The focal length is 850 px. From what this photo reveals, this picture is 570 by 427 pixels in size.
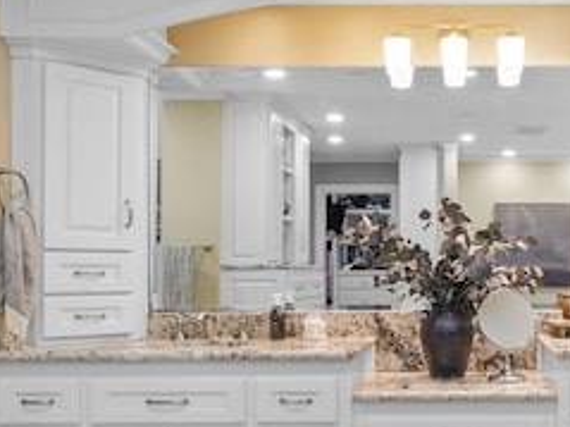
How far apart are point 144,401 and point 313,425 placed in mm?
620

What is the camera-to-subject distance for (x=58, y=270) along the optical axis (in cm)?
352

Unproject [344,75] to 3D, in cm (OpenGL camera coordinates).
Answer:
(27, 60, -379)

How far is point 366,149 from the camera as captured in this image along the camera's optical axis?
375cm

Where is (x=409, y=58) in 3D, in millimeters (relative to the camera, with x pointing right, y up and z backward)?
(535, 659, -3659)

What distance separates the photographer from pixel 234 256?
3783mm

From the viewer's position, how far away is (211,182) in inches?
151

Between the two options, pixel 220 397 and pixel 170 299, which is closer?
pixel 220 397

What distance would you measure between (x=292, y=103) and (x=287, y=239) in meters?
0.60

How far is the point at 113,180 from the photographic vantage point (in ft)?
12.1

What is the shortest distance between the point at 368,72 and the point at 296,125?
0.39m

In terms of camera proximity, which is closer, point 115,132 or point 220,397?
point 220,397

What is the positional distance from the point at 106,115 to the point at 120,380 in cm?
112

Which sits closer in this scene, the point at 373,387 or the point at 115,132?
the point at 373,387

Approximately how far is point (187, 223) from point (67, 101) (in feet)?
2.20

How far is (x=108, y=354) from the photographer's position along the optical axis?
3215mm

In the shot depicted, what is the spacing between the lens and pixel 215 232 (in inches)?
150

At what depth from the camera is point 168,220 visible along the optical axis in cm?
382

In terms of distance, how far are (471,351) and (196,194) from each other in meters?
1.36

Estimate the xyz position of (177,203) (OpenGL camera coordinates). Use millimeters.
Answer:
(-441, 33, -3825)

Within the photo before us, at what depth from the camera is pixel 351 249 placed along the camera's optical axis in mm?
3703
